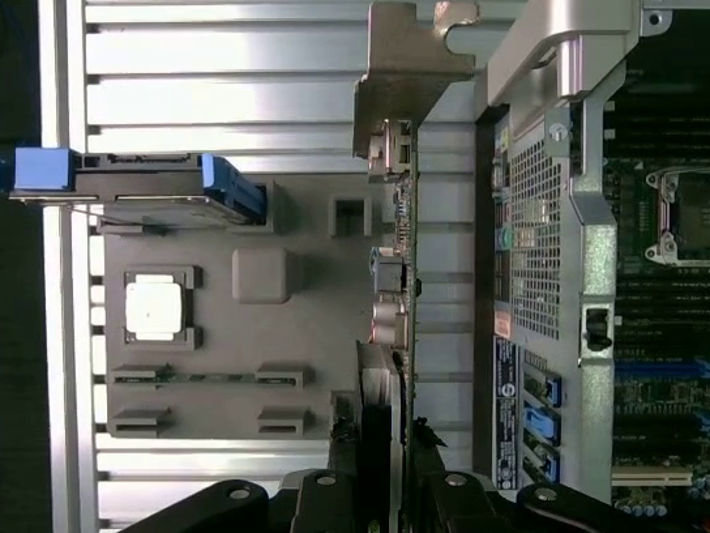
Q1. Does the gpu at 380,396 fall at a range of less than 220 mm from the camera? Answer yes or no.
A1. Yes

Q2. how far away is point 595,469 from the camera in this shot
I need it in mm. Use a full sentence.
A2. Relative to the camera, point 595,469 sits at a depth of 238 mm.

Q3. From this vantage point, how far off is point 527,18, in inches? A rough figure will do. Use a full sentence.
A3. Point 527,18 sits 11 in from the camera.

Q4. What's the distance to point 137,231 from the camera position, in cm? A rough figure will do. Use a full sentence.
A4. Point 137,231 is at a depth of 37 cm.

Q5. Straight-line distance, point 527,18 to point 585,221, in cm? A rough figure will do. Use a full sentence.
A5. Taking depth into account, point 527,18 and point 585,221 are 11 cm apart.

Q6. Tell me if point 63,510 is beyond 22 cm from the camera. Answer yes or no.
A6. Yes

